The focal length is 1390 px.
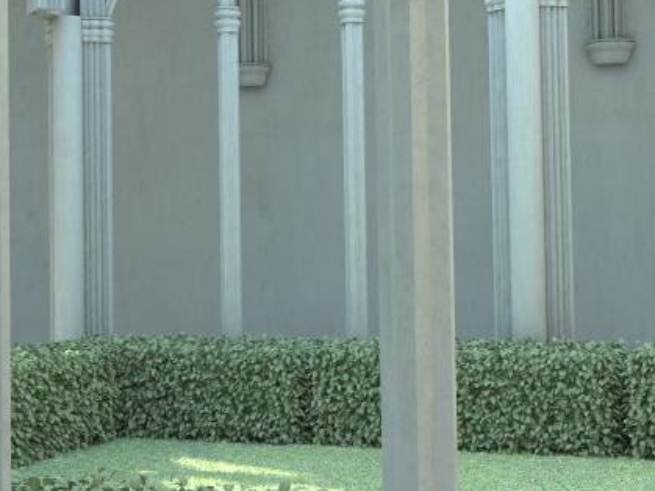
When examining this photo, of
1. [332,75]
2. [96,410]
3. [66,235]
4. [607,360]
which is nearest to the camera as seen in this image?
[607,360]

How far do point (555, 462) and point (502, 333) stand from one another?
1732mm

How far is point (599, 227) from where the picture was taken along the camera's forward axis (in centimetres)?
1614

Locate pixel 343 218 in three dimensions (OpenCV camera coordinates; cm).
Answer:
(20, -35, 1732)

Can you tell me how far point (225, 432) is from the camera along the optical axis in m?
12.2

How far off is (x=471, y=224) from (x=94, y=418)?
613cm

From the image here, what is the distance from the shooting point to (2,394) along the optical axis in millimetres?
4223

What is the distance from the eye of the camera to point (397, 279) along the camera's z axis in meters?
3.67

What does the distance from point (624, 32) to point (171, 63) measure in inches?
234

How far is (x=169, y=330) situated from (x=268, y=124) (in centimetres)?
302

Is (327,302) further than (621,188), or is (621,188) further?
(327,302)

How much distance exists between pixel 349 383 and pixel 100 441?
7.52ft

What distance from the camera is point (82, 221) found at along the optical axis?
13683 millimetres

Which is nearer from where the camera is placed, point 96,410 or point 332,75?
point 96,410

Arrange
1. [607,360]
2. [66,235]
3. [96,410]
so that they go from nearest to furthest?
[607,360] < [96,410] < [66,235]

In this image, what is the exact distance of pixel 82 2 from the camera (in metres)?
13.7

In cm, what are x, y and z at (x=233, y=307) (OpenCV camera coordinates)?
(-89, 59, 1326)

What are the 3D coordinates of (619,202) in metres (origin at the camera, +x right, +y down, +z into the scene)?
(3.39, -0.50, 16.06)

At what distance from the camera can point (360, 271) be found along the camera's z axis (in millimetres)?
12791

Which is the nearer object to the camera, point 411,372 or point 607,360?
point 411,372

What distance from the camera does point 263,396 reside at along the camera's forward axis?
12144 mm

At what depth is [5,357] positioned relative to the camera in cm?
424

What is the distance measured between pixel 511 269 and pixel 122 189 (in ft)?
25.7
